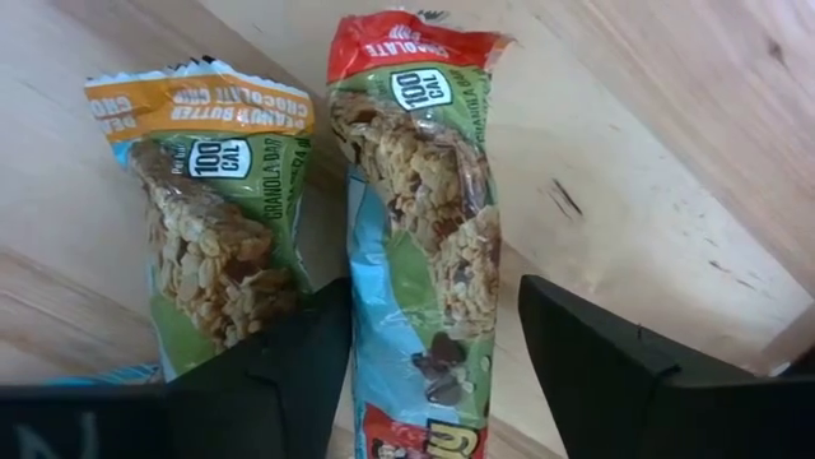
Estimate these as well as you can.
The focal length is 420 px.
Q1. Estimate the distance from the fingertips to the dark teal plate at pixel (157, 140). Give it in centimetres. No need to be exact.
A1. I can't answer that: there isn't a dark teal plate in the photo.

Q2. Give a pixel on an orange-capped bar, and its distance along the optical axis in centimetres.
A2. (209, 209), 8 cm

